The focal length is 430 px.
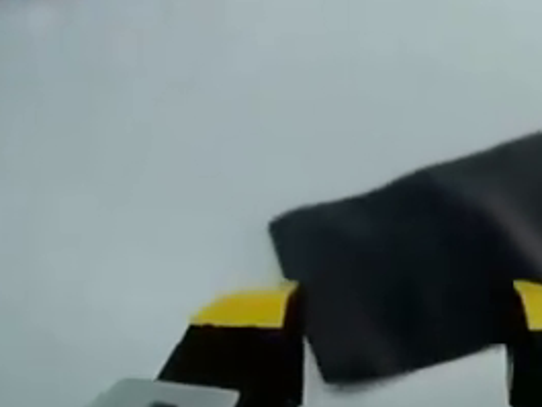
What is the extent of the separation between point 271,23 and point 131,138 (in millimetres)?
187

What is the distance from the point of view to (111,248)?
23.4 centimetres

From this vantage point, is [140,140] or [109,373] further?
[140,140]

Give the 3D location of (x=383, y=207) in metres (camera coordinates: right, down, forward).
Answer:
(0.053, 0.002, 0.202)

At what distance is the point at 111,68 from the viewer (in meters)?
0.420

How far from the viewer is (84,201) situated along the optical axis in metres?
0.270

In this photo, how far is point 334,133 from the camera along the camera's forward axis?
0.254 metres

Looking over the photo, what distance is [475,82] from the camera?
0.252 m

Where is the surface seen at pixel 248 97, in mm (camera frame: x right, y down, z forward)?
(-17, -75, 309)

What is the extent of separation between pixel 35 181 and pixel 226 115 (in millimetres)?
163

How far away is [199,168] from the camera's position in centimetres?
26.3

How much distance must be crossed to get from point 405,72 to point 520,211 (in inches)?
5.75

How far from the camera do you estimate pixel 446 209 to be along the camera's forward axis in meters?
0.190

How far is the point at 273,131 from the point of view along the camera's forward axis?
27.0cm

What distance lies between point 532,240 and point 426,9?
0.274 metres

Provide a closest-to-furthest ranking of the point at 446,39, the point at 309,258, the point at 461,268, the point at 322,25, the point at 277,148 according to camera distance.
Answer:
the point at 461,268 → the point at 309,258 → the point at 277,148 → the point at 446,39 → the point at 322,25

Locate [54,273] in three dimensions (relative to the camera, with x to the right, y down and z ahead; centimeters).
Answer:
(-12.9, 4.6, 23.1)

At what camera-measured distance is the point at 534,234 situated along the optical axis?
0.164m

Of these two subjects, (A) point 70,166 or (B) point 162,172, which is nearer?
(B) point 162,172

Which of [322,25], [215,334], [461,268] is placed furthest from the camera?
[322,25]

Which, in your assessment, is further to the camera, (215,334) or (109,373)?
(109,373)

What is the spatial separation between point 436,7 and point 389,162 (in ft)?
0.720

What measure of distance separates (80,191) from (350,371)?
211mm
